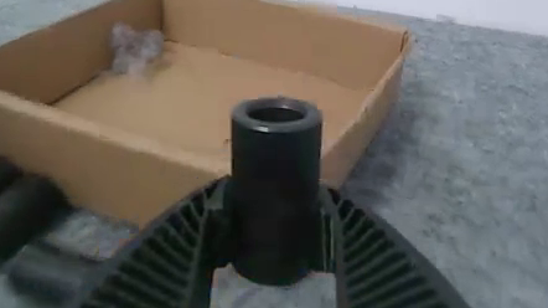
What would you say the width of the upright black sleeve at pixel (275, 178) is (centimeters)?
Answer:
Around 2.0 cm, I'd say.
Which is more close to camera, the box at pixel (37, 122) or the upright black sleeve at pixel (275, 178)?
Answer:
That's the upright black sleeve.
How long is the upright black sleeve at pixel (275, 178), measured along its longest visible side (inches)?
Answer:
It comes to about 1.5 in.
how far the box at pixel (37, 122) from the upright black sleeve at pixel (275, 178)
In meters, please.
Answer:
About 0.124 m.
